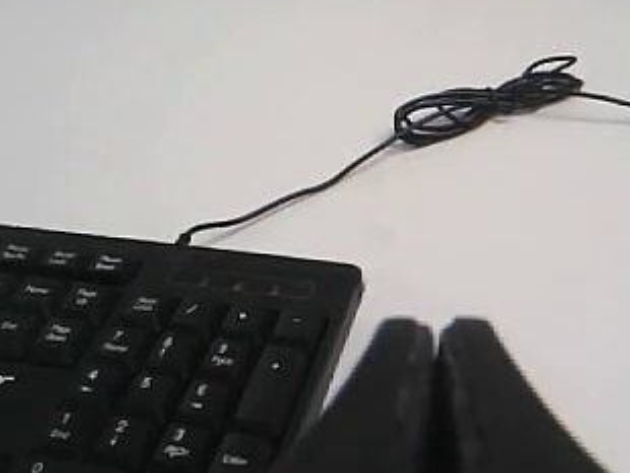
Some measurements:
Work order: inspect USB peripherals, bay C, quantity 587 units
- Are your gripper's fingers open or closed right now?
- Closed, or nearly so
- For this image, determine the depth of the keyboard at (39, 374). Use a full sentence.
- Relative to the camera, the keyboard at (39, 374) sits at a depth of 32 centimetres.
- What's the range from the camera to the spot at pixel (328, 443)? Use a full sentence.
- Along the camera's viewing axis, the spot at pixel (328, 443) is 9 centimetres out.
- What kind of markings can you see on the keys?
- The keys have white numbers, letters and symbols printed on them.
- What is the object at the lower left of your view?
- A black keyboard
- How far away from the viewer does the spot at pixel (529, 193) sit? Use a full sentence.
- The range from the camera to the spot at pixel (529, 193) is 42 centimetres.
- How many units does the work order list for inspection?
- 587 units
